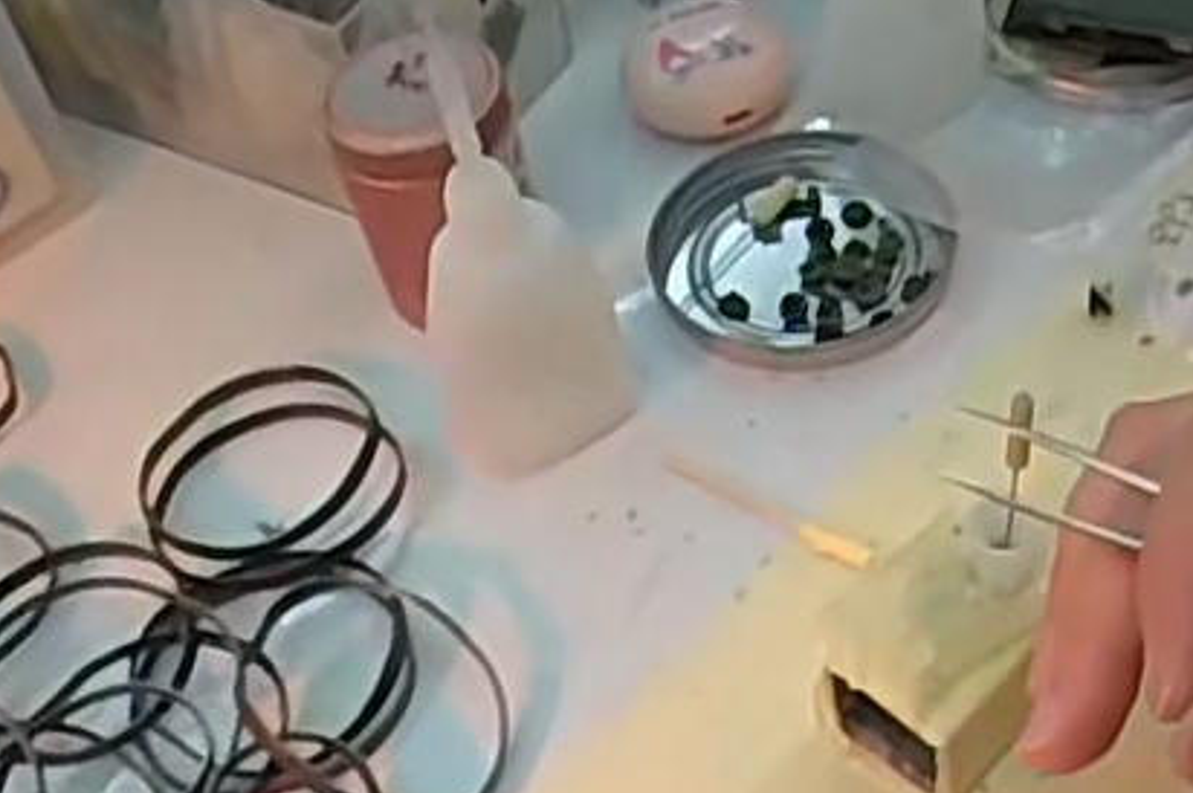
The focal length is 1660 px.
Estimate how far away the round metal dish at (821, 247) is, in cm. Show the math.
Edge pixels: (646, 241), (958, 241)
Real size: about 8.3 cm
Size in the image = 958 - 646 = 312 px
Depth = focal length * real size / size in the image = 1660 * 8.3 / 312 = 44.2 cm
